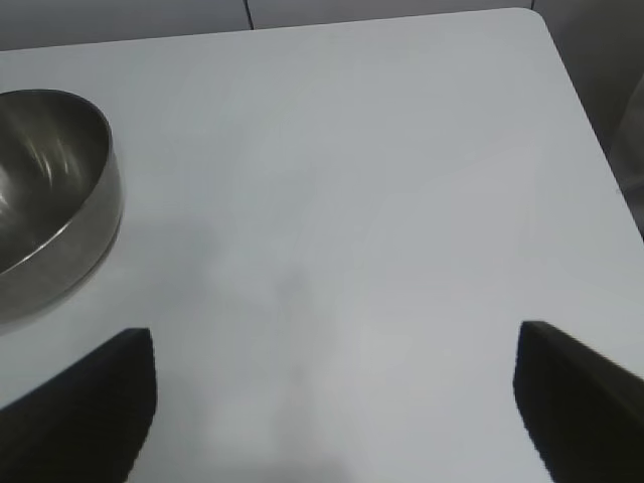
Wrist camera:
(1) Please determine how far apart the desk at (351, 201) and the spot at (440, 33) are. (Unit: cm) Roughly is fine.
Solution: 27 centimeters
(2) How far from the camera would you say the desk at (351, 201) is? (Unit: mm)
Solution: 417 millimeters
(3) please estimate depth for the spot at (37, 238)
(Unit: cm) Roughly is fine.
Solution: 41 centimeters
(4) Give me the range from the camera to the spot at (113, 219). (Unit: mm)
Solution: 378 millimeters
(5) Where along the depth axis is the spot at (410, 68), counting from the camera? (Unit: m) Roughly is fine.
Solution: 0.53 meters
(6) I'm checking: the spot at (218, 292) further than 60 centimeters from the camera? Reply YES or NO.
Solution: NO
